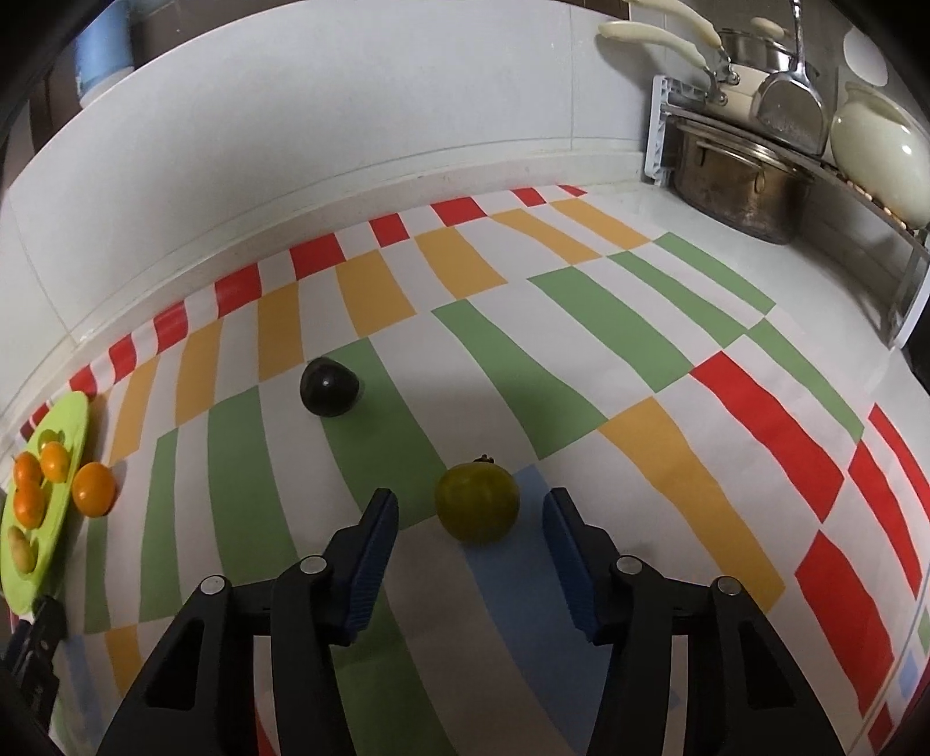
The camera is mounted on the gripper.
The yellow-green fruit width? Round it. -> A grasp on the yellow-green fruit requires a jaw opening of about 3 centimetres.
Now find how far the metal pot near (739, 181) is from the yellow-green fruit near (478, 509). Round it. -> The yellow-green fruit and the metal pot sit about 43 centimetres from each other.
Please tell me the depth of the metal pot as seen from the camera. Round it. -> The distance between the lens and the metal pot is 26 centimetres.
